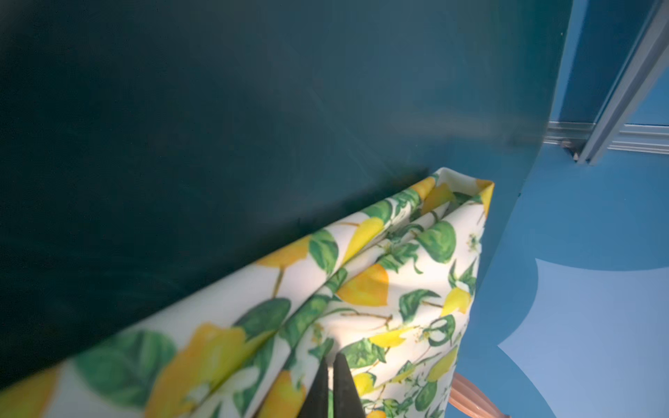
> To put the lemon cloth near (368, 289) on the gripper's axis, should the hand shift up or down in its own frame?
up
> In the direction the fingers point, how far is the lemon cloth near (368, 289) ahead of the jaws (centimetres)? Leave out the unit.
0.8
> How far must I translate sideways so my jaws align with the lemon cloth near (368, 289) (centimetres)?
right 1.5
